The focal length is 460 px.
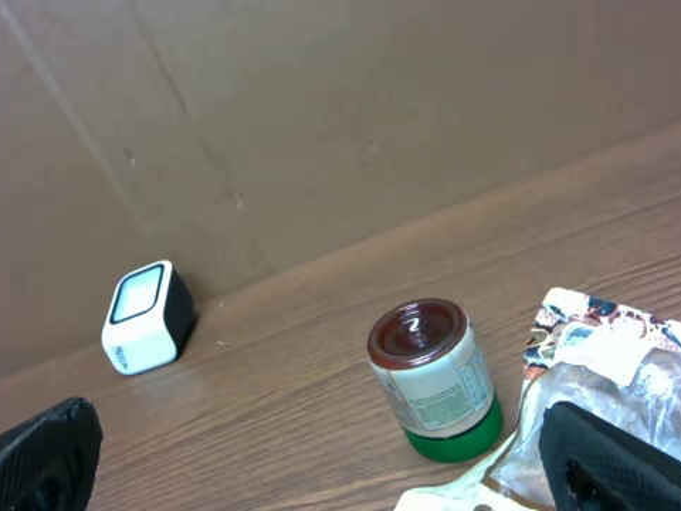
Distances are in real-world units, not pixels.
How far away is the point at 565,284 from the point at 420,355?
194 millimetres

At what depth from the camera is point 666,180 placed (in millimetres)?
453

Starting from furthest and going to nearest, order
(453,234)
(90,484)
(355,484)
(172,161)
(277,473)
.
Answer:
(172,161) > (453,234) > (277,473) > (355,484) > (90,484)

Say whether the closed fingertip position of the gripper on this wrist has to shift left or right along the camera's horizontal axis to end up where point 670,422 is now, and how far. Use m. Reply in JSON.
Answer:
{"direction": "right", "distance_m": 0.168}

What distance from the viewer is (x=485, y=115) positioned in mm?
555

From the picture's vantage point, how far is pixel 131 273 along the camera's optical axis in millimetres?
662

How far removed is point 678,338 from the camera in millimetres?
262

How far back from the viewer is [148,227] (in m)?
0.629

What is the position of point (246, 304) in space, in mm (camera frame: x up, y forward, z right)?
(-64, 602, -124)

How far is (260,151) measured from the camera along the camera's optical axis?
1.896ft

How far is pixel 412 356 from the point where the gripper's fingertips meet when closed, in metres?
0.169

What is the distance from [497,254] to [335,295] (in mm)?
179

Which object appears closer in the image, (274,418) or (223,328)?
(274,418)

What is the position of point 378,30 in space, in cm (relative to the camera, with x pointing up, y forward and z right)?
(25.2, 51.5, 4.2)

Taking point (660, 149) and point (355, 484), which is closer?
point (355, 484)

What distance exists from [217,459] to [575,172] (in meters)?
0.487

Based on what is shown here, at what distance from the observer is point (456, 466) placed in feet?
0.930

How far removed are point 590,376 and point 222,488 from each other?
0.872 feet

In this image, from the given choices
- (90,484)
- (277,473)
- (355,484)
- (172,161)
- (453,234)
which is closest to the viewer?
(90,484)

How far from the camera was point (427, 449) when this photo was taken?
0.284 meters

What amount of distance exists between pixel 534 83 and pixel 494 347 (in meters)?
0.341

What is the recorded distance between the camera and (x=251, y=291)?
2.057ft

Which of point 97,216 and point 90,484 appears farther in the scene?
point 97,216

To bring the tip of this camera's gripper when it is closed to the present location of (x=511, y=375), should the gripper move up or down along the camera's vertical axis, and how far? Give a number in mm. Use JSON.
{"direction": "down", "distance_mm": 49}

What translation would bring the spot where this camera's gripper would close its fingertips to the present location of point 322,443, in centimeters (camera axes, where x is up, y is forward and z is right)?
(-10.5, 24.7, -1.0)

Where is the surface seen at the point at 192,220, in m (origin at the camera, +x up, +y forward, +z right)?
(0.048, 0.623, -0.203)

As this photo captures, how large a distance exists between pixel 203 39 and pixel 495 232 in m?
0.395
